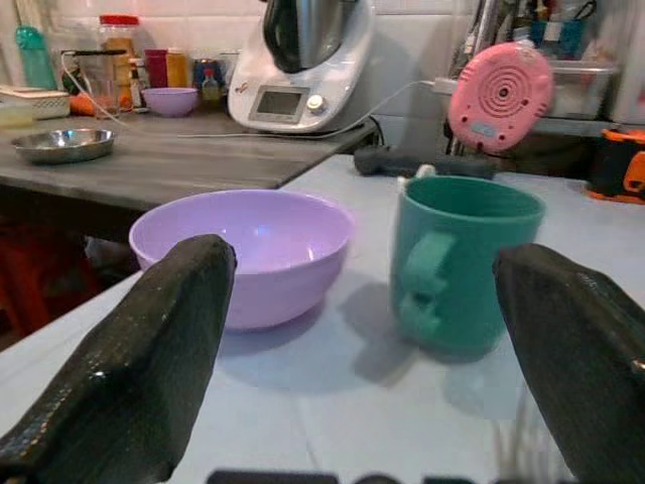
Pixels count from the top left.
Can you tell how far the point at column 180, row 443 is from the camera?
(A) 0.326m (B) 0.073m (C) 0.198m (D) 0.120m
(B) 0.073m
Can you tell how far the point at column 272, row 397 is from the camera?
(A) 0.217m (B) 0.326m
(A) 0.217m
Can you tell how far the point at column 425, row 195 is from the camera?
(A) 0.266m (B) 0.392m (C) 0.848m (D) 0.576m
(A) 0.266m
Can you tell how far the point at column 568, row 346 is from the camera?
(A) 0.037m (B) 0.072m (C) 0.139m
(B) 0.072m
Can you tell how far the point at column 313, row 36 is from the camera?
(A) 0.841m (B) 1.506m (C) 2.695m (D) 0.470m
(A) 0.841m
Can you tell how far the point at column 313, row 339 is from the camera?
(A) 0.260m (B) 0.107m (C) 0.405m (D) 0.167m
(A) 0.260m
